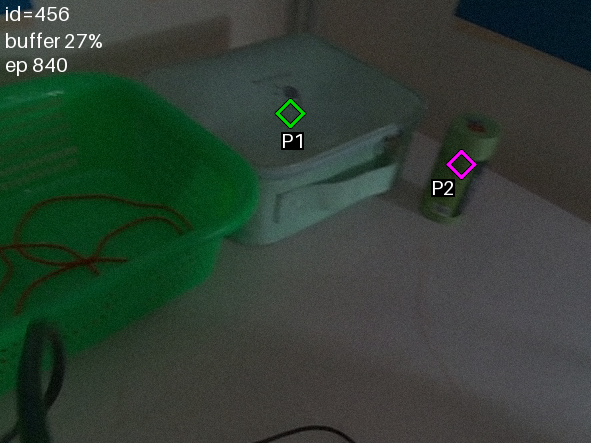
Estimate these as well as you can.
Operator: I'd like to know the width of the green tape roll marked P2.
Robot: about 48 mm
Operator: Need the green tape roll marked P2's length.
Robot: about 114 mm
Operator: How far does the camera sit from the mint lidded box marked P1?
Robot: about 494 mm
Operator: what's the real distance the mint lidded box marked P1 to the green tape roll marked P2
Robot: about 175 mm
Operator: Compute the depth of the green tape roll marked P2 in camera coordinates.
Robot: about 485 mm
